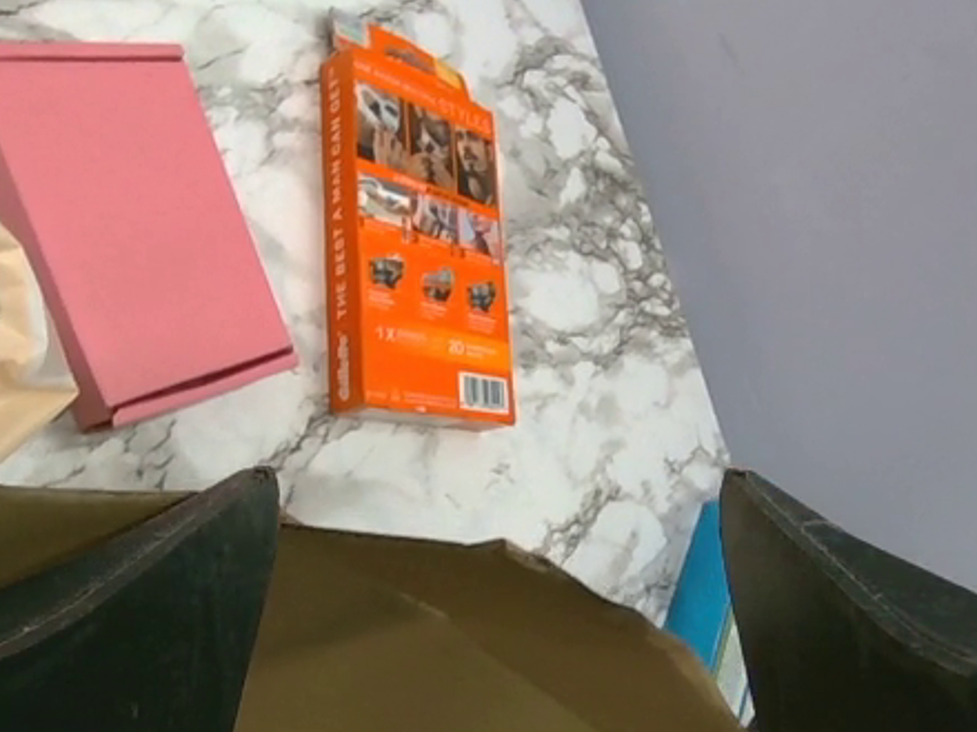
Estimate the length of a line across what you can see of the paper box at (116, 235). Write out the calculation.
Real size ≈ 12.9 cm
Edge pixels: (45, 46), (180, 405)
Size in pixels = √((180 − 45)² + (405 − 46)²) = 384 px
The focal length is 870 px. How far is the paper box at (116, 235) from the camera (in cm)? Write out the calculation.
Distance = focal length × real size / size in pixels = 870 × 12.9 / 384 = 29.2 cm
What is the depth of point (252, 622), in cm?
13.7
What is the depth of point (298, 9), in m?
0.416
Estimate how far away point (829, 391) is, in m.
0.666
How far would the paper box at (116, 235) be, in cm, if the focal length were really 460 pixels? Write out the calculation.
Distance = focal length × real size / size in pixels = 460 × 12.9 / 384 = 15.5 cm
